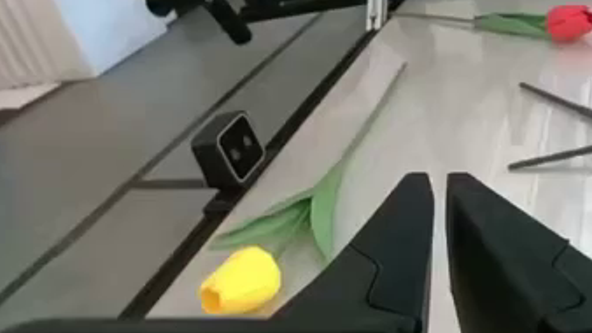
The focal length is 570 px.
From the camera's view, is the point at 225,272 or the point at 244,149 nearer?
the point at 225,272

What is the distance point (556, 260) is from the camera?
0.223ft

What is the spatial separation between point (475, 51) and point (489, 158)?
0.532 feet

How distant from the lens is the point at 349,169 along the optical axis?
1.286ft

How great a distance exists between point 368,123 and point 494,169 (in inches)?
4.71

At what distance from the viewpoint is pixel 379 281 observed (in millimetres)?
66

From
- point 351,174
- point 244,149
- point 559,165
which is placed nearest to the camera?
point 559,165

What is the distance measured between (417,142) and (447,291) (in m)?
0.135

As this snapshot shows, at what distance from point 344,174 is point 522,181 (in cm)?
12.0

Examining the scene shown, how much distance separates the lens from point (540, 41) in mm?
451

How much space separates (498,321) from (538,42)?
1.426ft

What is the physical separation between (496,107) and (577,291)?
352 mm

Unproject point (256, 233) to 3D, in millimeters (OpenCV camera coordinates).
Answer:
(-22, 40, 363)

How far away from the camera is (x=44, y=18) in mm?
3103

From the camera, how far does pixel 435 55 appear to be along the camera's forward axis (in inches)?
19.41

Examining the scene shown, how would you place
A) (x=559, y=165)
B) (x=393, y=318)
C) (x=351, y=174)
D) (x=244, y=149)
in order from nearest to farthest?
(x=393, y=318), (x=559, y=165), (x=351, y=174), (x=244, y=149)

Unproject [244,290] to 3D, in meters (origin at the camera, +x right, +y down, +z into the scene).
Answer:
(-0.025, 0.063, 0.314)

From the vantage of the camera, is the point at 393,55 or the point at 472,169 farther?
the point at 393,55

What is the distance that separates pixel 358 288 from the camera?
0.065 meters

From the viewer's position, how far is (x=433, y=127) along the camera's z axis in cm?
39.9

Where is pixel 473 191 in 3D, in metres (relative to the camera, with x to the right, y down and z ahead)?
(0.030, 0.004, 0.092)

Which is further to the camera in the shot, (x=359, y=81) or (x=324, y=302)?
(x=359, y=81)

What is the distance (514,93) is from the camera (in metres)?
0.397
